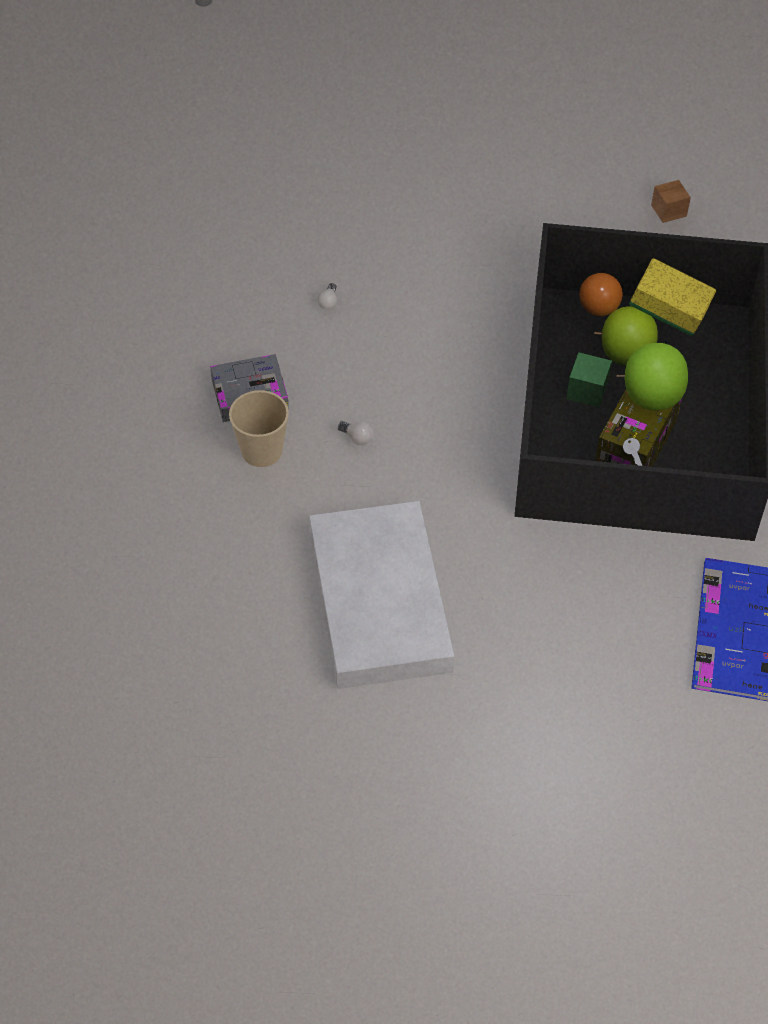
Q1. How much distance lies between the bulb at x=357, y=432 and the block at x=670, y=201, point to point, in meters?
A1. Approximately 0.60 m.

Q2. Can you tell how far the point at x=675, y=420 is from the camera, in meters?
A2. Approximately 2.28 m.

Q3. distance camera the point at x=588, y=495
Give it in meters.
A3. Approximately 2.15 m.

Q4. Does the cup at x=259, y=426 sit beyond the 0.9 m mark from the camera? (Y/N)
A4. Y.

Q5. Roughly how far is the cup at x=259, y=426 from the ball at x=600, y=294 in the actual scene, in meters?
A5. Approximately 0.48 m.

